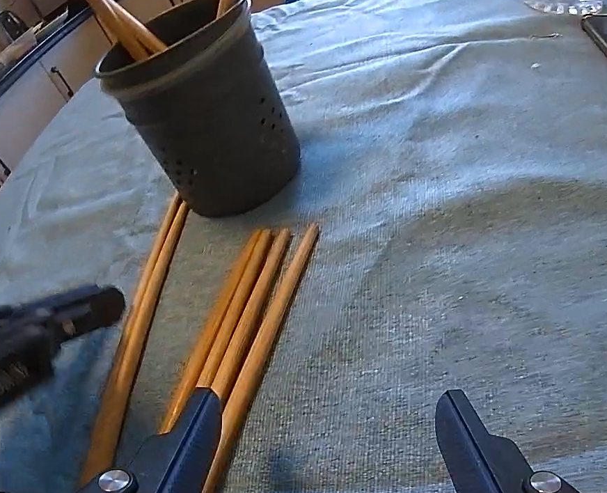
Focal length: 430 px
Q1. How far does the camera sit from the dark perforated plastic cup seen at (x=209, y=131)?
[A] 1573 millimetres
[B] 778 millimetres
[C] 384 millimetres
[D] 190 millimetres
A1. D

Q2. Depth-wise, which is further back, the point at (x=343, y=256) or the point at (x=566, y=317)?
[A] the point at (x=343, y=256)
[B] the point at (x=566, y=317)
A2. A

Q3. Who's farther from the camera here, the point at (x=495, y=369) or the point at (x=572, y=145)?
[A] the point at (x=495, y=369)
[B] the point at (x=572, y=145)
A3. B

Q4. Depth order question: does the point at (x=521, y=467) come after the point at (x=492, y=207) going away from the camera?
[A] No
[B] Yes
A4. A

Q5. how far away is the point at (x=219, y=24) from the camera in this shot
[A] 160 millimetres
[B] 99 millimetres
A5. A

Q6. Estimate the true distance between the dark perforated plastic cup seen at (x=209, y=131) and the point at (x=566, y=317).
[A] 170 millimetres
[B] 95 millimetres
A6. A

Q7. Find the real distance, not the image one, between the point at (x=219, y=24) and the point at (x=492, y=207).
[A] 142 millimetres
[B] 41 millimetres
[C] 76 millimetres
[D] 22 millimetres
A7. A

